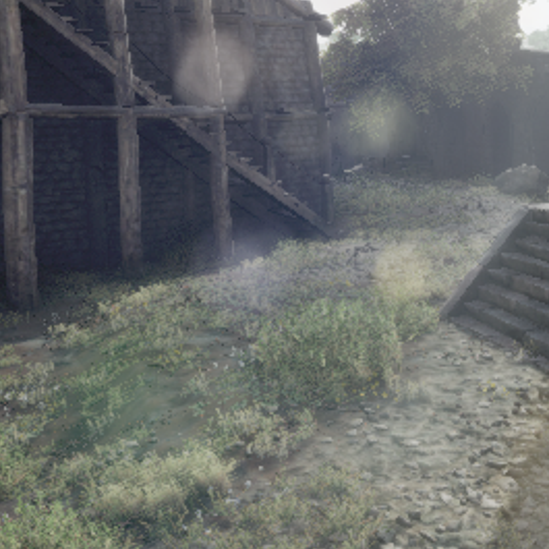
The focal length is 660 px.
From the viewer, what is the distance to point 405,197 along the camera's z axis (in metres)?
22.2

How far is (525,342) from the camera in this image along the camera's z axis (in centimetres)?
852

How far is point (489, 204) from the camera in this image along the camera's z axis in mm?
22324

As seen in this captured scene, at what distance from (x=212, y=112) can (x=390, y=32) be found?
15.6m

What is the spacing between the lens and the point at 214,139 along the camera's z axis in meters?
16.0

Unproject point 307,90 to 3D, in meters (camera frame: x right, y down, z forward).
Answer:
(1.07, -5.87, 20.25)

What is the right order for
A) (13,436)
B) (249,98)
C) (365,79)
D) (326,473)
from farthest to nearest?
(365,79)
(249,98)
(13,436)
(326,473)

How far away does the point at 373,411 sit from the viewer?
711 centimetres

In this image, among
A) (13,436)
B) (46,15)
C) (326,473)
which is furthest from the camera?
(46,15)

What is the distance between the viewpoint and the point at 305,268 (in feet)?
49.6

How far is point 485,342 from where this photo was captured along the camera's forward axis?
897cm

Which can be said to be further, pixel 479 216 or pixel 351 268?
pixel 479 216

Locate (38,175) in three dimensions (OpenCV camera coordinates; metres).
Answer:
(-5.53, -2.44, 15.91)

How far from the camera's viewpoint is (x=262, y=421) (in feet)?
22.6

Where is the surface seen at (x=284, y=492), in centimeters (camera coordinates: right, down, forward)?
(11, 175, 577)

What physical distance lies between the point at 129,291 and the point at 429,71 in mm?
19598

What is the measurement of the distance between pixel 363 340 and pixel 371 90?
2408cm

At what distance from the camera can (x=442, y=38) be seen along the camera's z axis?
29078 mm

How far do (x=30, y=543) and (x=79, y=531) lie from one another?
364 millimetres

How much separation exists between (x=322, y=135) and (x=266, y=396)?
46.6 feet

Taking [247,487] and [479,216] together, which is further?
[479,216]

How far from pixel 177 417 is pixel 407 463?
2.85m

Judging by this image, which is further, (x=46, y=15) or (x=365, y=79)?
(x=365, y=79)
